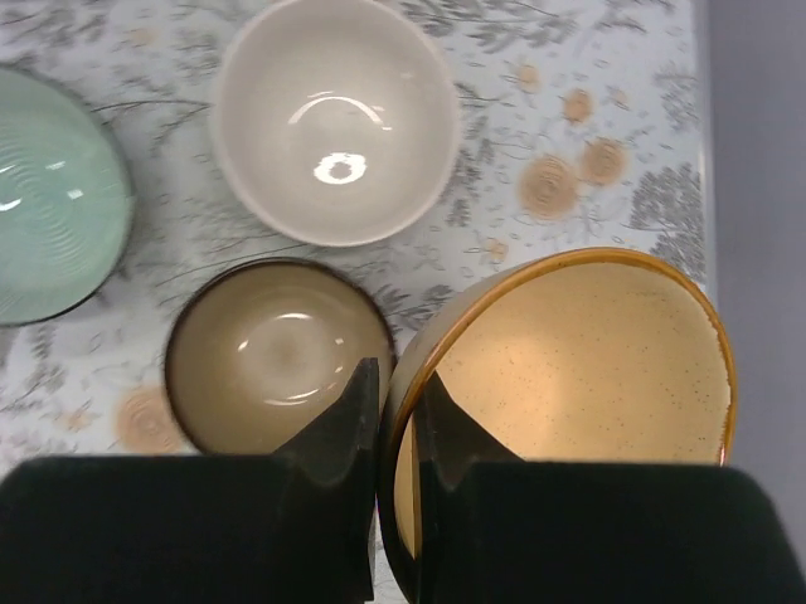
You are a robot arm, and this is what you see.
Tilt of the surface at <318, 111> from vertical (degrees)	90 degrees
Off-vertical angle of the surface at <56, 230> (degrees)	83 degrees
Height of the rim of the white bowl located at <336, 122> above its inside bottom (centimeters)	5.9 centimetres
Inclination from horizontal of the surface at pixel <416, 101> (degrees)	75 degrees
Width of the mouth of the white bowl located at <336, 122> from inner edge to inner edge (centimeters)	10.6 centimetres
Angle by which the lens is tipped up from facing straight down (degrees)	12 degrees
